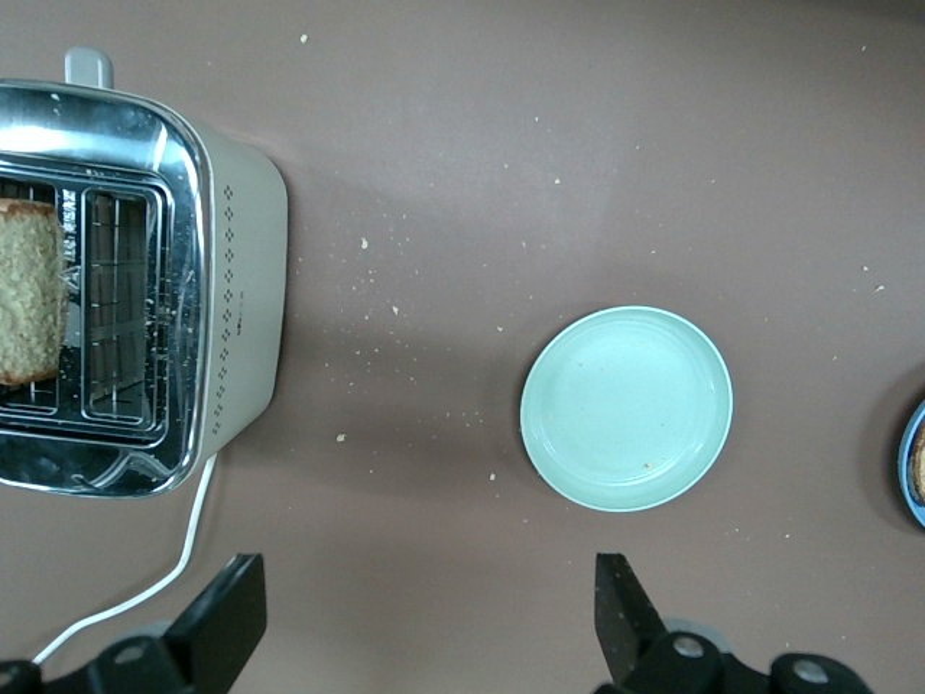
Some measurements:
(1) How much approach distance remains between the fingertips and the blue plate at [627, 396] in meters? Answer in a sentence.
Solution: The blue plate at [627, 396] lies ahead of the gripper tips, along the gripper axis, by 0.369 meters.
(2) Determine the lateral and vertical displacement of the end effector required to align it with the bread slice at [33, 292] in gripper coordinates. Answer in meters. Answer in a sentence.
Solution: The sideways and vertical offset from the gripper's axis to the bread slice at [33, 292] is 0.246 meters to the left and 0.083 meters up.
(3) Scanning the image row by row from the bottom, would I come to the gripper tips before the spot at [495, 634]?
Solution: No.
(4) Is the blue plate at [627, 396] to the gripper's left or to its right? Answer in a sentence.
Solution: Aligning the TCP with the blue plate at [627, 396] requires a shift to the right.
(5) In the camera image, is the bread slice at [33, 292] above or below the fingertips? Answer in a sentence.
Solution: The bread slice at [33, 292] appears above the fingertips in the camera image.
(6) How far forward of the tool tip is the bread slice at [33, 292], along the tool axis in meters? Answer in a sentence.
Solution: Along the tool axis, the bread slice at [33, 292] sits beyond the tool tip by 0.171 meters.
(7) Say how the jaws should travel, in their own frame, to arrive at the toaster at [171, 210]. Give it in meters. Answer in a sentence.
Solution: Relative to the gripper's fingertips, the toaster is positioned 0.160 meters to the left, 0.130 meters up and 0.167 meters forward.
